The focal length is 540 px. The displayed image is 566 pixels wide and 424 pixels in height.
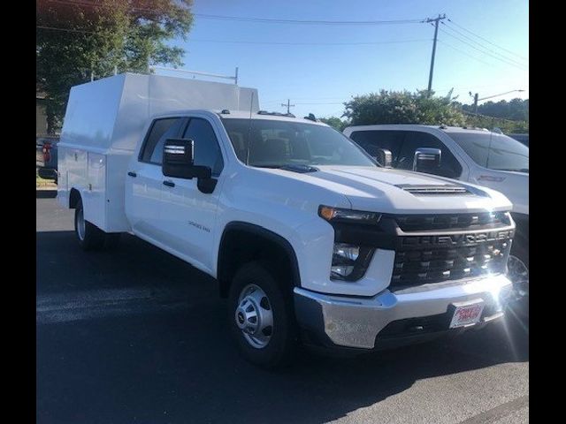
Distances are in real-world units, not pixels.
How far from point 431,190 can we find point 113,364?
2717mm

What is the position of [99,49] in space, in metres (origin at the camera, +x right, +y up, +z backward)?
(-7.69, 6.80, -22.44)

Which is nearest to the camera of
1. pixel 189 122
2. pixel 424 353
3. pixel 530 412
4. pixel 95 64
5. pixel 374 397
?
pixel 530 412

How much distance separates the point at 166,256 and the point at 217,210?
3420 mm

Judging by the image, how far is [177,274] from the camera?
22.2 feet

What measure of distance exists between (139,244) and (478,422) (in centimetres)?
605

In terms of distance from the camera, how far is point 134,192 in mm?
6121

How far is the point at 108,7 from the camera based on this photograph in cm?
2253

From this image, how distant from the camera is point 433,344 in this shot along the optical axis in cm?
472

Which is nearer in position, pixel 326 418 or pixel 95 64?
pixel 326 418

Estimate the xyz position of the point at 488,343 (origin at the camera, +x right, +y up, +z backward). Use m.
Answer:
(1.87, -1.20, -4.88)

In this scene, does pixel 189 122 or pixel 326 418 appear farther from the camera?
pixel 189 122

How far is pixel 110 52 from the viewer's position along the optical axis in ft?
75.2

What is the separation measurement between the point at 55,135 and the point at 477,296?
25730mm

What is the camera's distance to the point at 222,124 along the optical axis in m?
4.89

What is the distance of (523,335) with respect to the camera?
5145 millimetres

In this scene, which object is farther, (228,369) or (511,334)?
(511,334)

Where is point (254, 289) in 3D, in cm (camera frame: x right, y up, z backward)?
(-22, -59, -412)

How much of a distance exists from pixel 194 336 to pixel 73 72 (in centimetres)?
2015

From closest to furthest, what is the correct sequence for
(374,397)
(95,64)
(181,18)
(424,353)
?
(374,397) → (424,353) → (95,64) → (181,18)

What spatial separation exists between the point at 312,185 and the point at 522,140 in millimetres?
7762

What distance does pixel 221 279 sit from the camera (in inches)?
177

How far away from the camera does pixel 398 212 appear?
344cm
